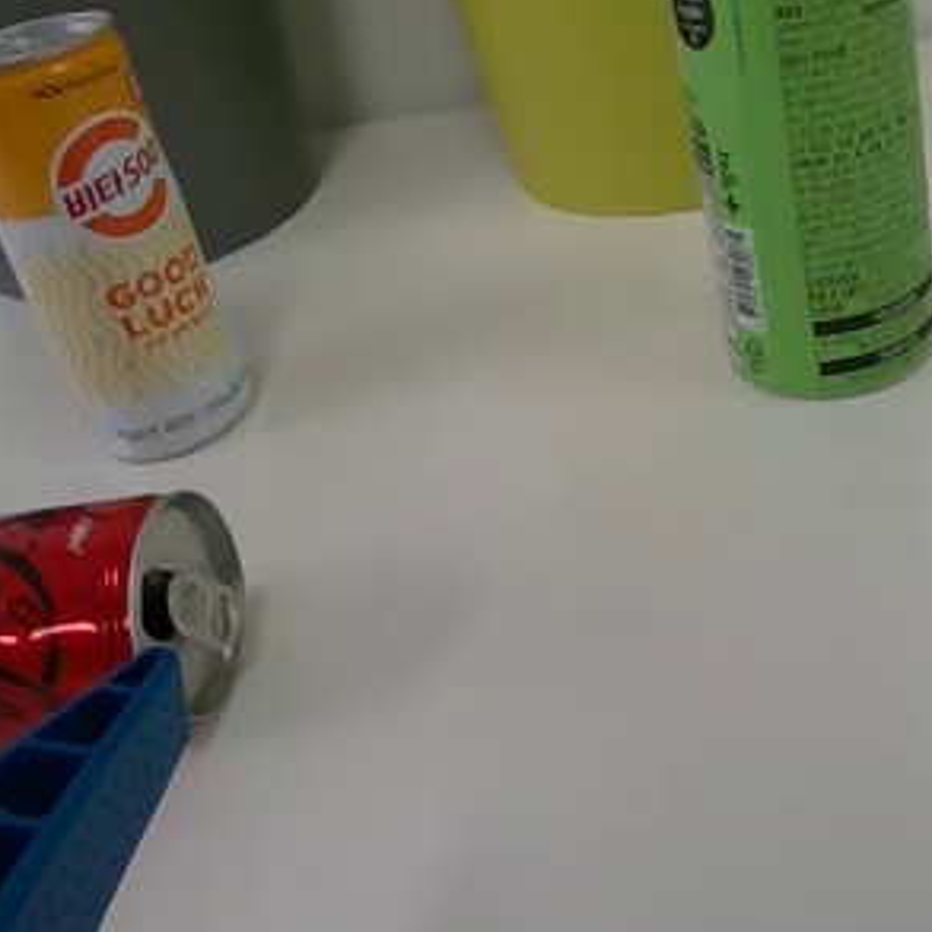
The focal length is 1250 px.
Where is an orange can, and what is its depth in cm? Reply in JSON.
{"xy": [62, 138], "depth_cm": 34.9}
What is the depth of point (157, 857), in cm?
25.8
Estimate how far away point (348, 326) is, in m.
0.463
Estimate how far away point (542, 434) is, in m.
0.373
